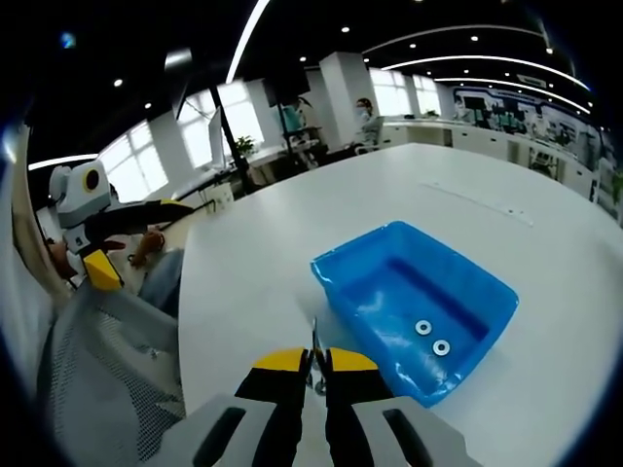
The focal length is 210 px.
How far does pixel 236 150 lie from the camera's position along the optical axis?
2.524ft

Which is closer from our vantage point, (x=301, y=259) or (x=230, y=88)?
(x=301, y=259)

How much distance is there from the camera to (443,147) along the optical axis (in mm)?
791

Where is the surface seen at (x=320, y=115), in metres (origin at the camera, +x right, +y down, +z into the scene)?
(0.144, -2.945, 3.810)

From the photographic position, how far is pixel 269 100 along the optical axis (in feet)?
5.263

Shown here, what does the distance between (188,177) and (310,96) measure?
306.0cm

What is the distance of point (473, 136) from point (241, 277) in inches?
105.91

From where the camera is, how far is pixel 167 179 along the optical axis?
315.1cm

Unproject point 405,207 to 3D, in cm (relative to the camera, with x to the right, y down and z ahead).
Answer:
(17.7, -8.1, 36.5)

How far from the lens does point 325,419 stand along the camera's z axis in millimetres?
122

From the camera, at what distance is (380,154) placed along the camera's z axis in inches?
31.38

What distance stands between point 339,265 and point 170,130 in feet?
14.617

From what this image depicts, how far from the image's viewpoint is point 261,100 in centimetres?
334.2

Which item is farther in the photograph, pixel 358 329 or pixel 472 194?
pixel 472 194

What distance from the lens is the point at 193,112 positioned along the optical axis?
281.6 cm

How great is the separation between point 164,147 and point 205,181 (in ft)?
12.464

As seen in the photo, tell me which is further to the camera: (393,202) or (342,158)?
(342,158)

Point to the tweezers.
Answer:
[315, 335]
